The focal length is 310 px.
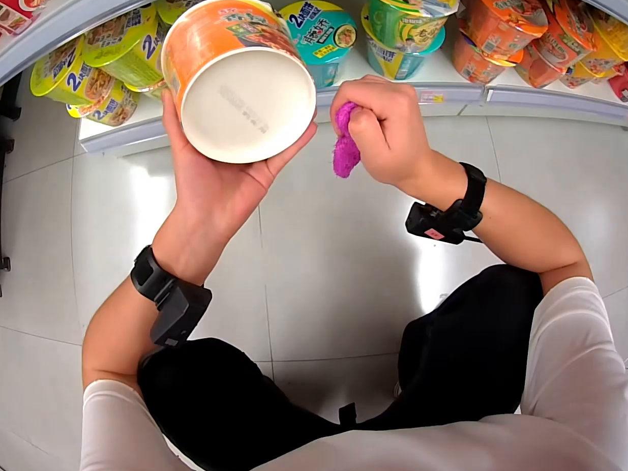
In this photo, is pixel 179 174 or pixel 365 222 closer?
pixel 179 174

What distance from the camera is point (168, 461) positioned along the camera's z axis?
20.2 centimetres

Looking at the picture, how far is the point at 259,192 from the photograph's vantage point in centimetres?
27.9

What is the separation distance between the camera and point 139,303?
261 mm

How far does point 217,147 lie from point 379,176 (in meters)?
0.139

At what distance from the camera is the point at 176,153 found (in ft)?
0.800

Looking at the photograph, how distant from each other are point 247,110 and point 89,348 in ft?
0.962

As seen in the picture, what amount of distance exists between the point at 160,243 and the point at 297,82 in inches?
7.21

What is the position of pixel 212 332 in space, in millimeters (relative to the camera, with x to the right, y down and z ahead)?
(-242, 240, 713)

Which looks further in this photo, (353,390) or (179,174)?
(353,390)

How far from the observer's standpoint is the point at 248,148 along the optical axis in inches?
10.19

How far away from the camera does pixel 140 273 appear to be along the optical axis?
0.827 feet

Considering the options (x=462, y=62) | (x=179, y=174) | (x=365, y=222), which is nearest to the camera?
(x=179, y=174)

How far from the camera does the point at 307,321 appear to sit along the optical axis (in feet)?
2.179

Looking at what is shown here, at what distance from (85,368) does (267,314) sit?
45.2cm

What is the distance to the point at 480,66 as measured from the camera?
0.439 metres

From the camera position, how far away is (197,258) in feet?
0.854

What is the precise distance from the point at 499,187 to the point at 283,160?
21.7 centimetres

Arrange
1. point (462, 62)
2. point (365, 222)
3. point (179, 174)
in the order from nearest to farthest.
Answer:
point (179, 174) → point (462, 62) → point (365, 222)

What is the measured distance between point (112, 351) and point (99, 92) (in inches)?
17.27

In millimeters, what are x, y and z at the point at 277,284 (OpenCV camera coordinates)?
(-79, 108, 678)

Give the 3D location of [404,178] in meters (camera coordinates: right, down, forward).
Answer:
(0.082, -0.049, 0.267)
